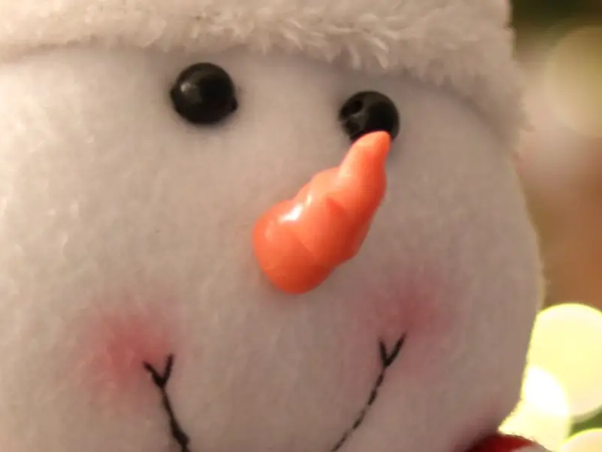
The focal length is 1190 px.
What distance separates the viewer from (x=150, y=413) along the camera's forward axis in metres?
0.23

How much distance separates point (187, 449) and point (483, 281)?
2.6 inches

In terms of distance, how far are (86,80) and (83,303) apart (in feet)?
0.14

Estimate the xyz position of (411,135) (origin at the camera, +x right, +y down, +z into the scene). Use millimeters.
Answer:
(22, -18, 244)

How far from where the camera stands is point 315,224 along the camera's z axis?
0.21 metres

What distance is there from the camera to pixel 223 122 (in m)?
0.23

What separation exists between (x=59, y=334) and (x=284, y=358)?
0.04 meters

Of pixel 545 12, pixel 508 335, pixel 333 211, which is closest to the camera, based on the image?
pixel 333 211

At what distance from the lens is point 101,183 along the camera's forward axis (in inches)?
8.8

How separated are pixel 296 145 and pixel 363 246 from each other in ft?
0.07

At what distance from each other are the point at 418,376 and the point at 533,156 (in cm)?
48

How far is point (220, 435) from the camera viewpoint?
0.23 metres

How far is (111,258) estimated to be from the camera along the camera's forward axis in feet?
0.72

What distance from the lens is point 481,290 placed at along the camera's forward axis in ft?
0.79

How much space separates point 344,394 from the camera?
232mm

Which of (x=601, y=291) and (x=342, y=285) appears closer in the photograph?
(x=342, y=285)

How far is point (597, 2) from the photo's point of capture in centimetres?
68

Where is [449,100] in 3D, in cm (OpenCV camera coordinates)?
(3, -3, 26)

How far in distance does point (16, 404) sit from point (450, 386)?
0.08 meters

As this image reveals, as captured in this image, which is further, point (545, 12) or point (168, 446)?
point (545, 12)

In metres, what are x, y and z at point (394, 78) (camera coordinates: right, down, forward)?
(0.02, -0.03, 0.25)

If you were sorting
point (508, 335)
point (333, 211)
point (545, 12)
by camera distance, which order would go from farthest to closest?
point (545, 12) → point (508, 335) → point (333, 211)
